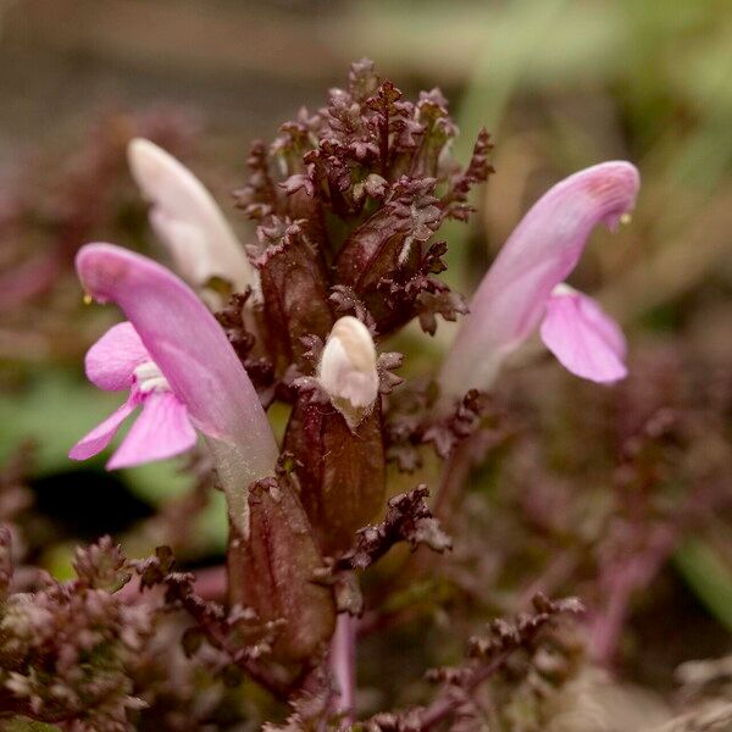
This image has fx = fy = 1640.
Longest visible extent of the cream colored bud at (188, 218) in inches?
0.5 inches
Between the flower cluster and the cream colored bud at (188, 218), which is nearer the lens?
the flower cluster
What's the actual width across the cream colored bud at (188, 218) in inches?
0.2 inches
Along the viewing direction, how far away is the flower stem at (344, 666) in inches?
4.3 inches
